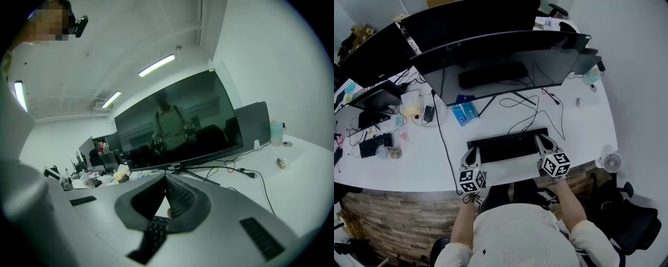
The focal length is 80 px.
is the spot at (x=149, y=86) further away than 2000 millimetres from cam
Yes
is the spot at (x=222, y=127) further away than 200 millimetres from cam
Yes
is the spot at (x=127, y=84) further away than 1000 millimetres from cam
Yes
